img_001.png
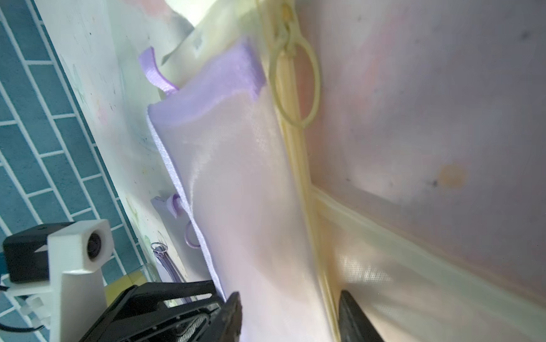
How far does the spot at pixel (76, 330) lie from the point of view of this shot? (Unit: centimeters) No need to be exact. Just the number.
16
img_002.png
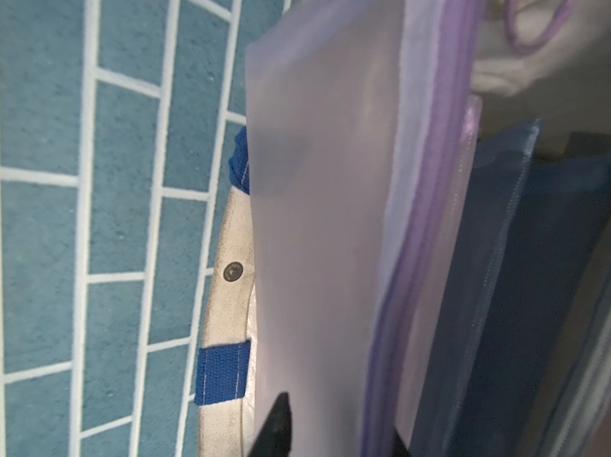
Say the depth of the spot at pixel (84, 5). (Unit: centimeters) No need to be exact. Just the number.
17
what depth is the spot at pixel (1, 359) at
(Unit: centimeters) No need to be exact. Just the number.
19
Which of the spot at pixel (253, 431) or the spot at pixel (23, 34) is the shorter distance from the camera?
spot at pixel (23, 34)
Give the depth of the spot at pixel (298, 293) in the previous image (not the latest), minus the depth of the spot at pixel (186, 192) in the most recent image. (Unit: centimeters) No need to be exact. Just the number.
-12
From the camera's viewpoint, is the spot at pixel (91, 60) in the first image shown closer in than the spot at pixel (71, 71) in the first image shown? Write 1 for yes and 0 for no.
1
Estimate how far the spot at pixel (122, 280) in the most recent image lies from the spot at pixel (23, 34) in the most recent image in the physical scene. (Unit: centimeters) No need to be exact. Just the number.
14
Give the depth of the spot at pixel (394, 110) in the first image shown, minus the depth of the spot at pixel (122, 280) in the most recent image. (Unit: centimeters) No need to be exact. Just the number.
-16
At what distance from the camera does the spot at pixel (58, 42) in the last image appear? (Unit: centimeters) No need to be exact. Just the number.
17
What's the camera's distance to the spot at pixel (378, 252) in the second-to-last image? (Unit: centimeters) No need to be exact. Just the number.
8
